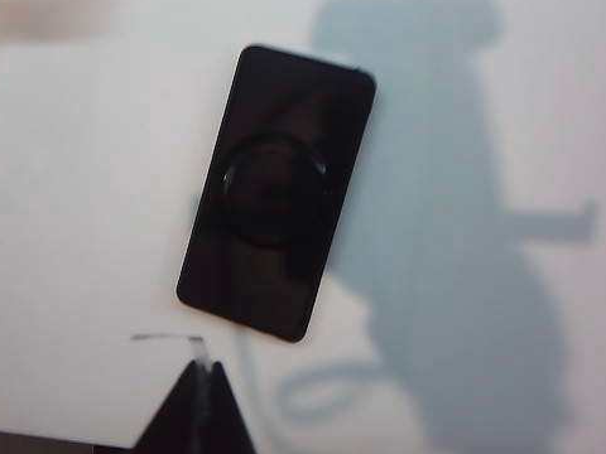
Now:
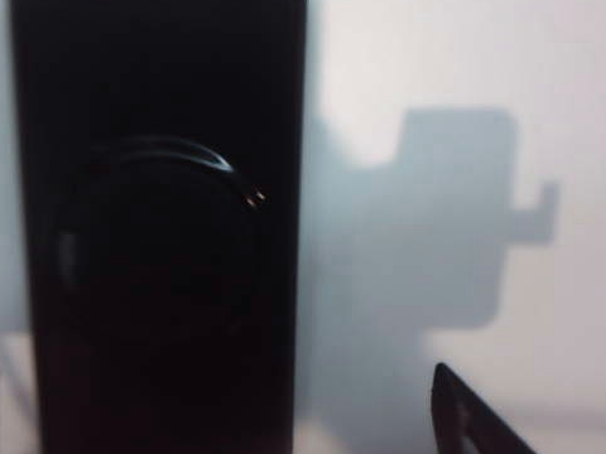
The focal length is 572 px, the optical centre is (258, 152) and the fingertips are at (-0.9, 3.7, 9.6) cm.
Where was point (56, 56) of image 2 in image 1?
[251, 84]
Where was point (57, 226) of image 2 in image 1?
[228, 162]
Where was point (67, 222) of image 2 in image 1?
[234, 161]
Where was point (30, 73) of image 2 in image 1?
[237, 89]
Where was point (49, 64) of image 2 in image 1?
[247, 87]
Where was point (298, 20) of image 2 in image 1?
[370, 96]
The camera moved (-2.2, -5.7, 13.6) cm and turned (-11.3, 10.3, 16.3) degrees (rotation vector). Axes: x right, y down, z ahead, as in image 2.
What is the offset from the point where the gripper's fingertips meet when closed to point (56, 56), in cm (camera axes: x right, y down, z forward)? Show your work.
Match in image 1: (251, 84)
Lens distortion: small
With the camera's turn undone = (251, 84) rotated by (11.3, -10.3, -16.3) degrees = (108, -16)
Parallax in y = -16 − 56 = -72 px
Pixels from centre = -16 − 152 = -168 px
Depth = (focal length × move down − pixels from centre × move ahead) ÷ parallax = (572 × (-5.7) − (-168) × 13.6) ÷ (-72) = (-3260.4 − (-2284.8)) ÷ (-72) = -975.6 ÷ (-72) = 13.6 cm
Right of the camera = (x − centre x) × depth ÷ focal length = (56 − 258) × 13.6 ÷ 572 = -4.8 cm
Down from the camera = (y − centre y) × depth ÷ focal length = (56 − 152) × 13.6 ÷ 572 = -2.3 cm
From the fingertips = (right, down, depth) − fingertips = (-4.8, -2.3, 13.6) − (-0.9, 3.7, 9.6) = (-3.9, -6.0, 4.0) cm
Would closing now pinch that exact spot? no
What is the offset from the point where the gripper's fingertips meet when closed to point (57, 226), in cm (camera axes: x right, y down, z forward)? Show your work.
Match in image 1: (228, 162)
Lens distortion: small
With the camera's turn undone = (228, 162) rotated by (11.3, -10.3, -16.3) degrees = (110, 72)
Parallax in y = 72 − 226 = -154 px
Pixels from centre = 72 − 152 = -80 px
Depth = (focal length × move down − pixels from centre × move ahead) ÷ parallax = (572 × (-5.7) − (-80) × 13.6) ÷ (-154) = (-3260.4 − (-1088)) ÷ (-154) = -2172.4 ÷ (-154) = 14.1 cm
Right of the camera = (x − centre x) × depth ÷ focal length = (57 − 258) × 14.1 ÷ 572 = -5.0 cm
Down from the camera = (y − centre y) × depth ÷ focal length = (226 − 152) × 14.1 ÷ 572 = 1.8 cm
From the fingertips = (right, down, depth) − fingertips = (-5.0, 1.8, 14.1) − (-0.9, 3.7, 9.6) = (-4.1, -1.9, 4.5) cm
Would closing now pinch that exact spot? no
